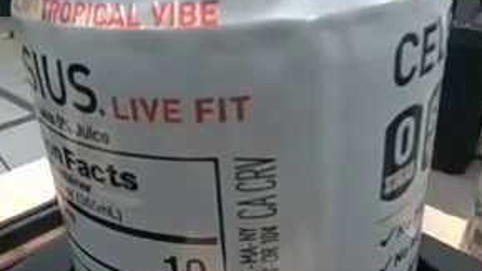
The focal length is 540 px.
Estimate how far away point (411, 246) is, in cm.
7.3
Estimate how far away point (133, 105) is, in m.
0.054
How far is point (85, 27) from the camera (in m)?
0.052
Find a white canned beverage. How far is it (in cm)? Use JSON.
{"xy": [230, 15], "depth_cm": 4.7}
